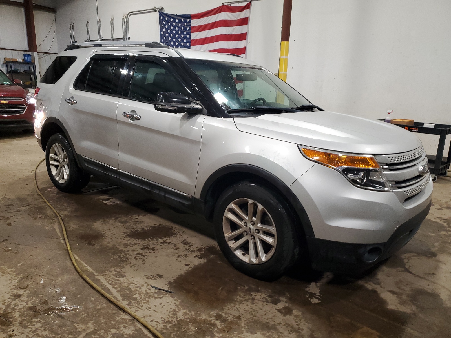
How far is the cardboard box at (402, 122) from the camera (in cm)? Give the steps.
Opposite edges: (390, 120), (413, 122)
True span ≈ 39.7 cm
Span in the image = √((413 − 390)² + (122 − 120)²) = 23 px
Focal length ≈ 340 px
Distance from the camera = focal length × true span ÷ span in the image = 340 × 39.7 ÷ 23 = 586.9 cm
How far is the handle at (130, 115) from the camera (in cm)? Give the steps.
Opposite edges: (122, 112), (140, 118)
True span ≈ 16.9 cm
Span in the image = √((140 − 122)² + (118 − 112)²) = 19 px
Distance from the camera = focal length × true span ÷ span in the image = 340 × 16.9 ÷ 19 = 302.4 cm
